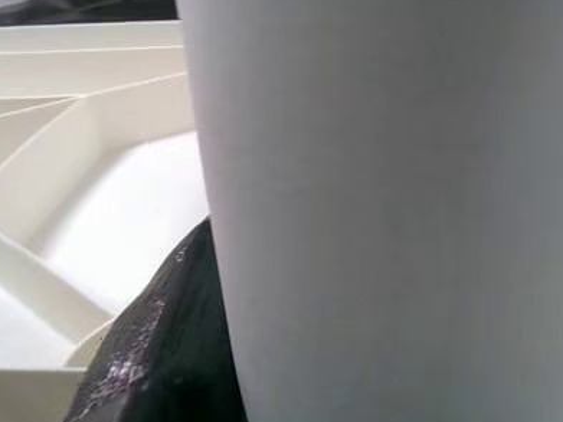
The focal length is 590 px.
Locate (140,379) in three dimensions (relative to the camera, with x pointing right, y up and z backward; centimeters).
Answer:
(-1.4, -1.6, -5.9)

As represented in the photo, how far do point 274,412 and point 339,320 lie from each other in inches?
0.57

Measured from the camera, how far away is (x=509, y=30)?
0.041 meters

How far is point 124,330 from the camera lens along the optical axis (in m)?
0.066

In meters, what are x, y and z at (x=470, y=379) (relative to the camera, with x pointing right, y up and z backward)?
(0.017, -0.015, -0.052)

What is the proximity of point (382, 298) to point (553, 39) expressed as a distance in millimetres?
25

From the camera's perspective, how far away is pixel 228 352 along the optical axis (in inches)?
2.56

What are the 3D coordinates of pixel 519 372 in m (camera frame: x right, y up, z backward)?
(0.022, -0.015, -0.052)

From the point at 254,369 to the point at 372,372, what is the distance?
0.013 m

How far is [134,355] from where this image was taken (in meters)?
0.062

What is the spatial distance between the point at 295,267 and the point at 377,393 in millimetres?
14

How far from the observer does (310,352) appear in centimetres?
5.5

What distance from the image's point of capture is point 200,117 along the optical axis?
0.179 ft

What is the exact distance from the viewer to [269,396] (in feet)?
0.198

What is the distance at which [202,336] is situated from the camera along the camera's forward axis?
64 mm

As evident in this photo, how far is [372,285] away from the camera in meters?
0.051
